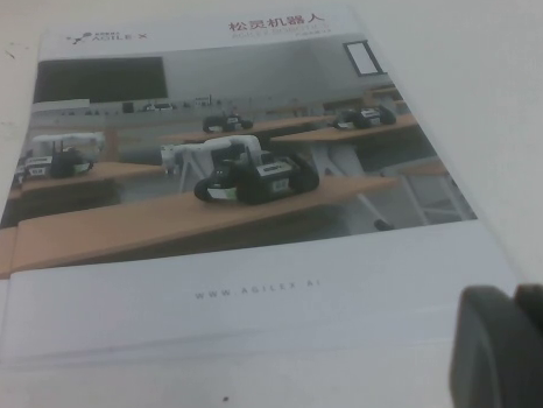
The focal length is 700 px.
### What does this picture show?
A printed brochure with a photo of small wheeled robots on desks lies on a pale surface, with part of a dark gripper at the right edge.

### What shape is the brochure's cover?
The cover is rectangular.

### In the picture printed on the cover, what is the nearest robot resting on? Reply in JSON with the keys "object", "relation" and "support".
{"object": "robot", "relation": "on", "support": "desk"}

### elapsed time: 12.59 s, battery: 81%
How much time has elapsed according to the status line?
The elapsed time is 12.59 s.

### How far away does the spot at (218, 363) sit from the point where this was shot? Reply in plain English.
The camera's distance to the spot at (218, 363) comes out to 0.270 m.

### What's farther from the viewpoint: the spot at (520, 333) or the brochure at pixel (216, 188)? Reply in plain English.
Checking the spot at (520, 333) against the brochure at pixel (216, 188), the farther from the camera turns out to be the brochure at pixel (216, 188).

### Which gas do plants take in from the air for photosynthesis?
Carbon dioxide

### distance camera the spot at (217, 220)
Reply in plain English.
The spot at (217, 220) is at a depth of 0.330 m.

